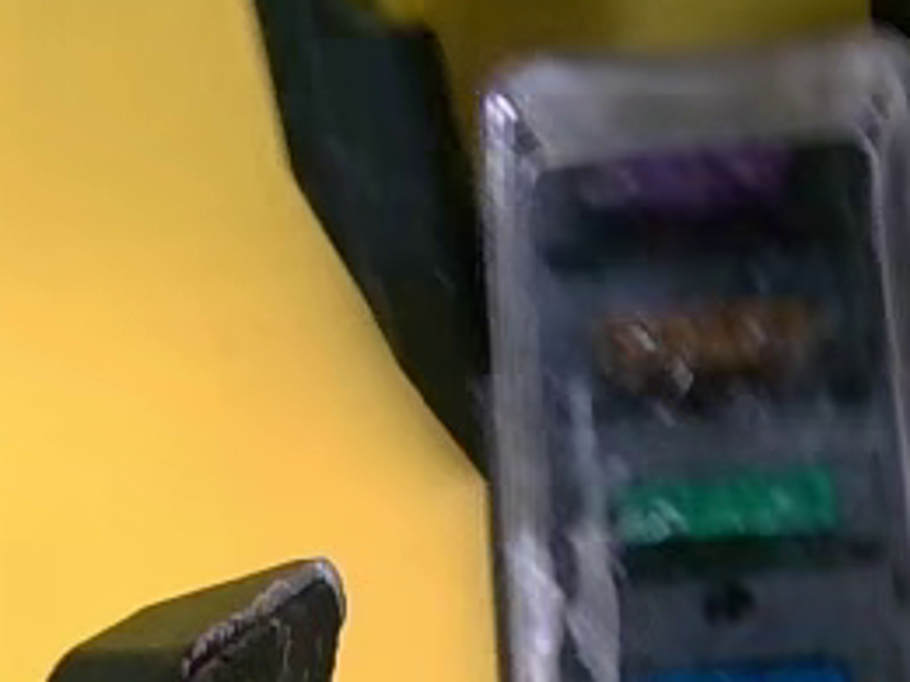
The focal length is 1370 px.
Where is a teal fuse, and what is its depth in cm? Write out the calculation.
Position in the image: (761, 501)
Endpoints: (616, 513), (839, 499)
Apparent size = sqrt((839 - 616)^2 + (513 - 499)^2) = 223 px
True size ≈ 2.0 cm
Distance = focal length * true size / apparent size = 1370 * 2.0 / 223 = 12.3 cm
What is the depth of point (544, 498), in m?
0.12
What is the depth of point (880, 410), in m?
0.12
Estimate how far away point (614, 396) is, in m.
0.12
